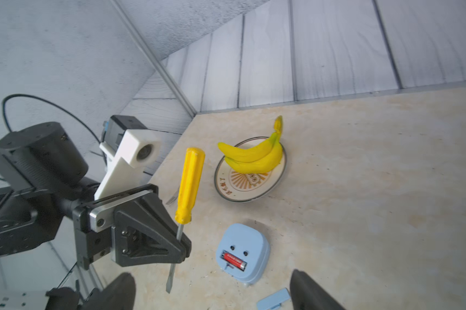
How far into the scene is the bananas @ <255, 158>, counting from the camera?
Approx. 43.1 centimetres.
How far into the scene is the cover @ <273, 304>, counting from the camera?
Approx. 29.9 centimetres.
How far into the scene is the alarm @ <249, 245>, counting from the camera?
Approx. 33.7 centimetres.
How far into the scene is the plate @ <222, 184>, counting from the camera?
Approx. 49.0 centimetres.
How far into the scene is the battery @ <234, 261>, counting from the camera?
Approx. 33.6 centimetres.
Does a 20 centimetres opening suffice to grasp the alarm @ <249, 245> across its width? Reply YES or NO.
YES.
